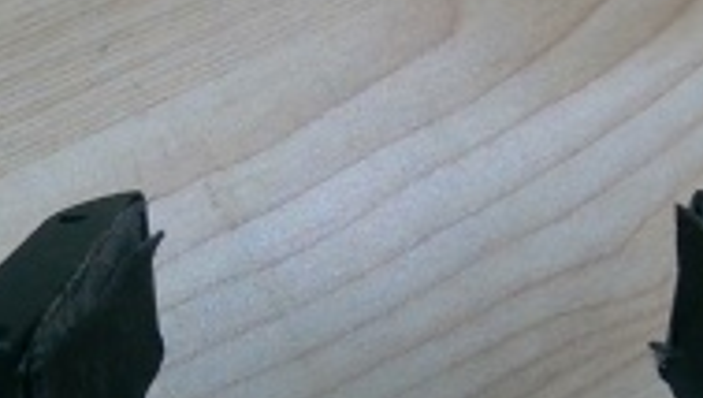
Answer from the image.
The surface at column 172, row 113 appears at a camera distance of 15.4 centimetres.
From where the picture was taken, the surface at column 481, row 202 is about 14.3 centimetres away.
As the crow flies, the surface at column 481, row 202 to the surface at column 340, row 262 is 2.7 centimetres.
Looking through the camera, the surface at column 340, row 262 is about 13.8 centimetres away.
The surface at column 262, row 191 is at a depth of 14.5 centimetres.
